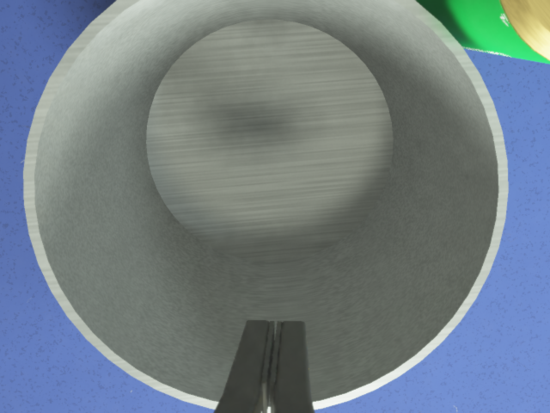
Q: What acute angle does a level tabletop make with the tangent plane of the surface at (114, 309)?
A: 87 degrees.
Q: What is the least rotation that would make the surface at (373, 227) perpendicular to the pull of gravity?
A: 70 degrees.
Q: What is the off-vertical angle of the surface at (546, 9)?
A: 90 degrees.
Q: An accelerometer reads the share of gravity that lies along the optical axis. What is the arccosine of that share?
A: 18 degrees.
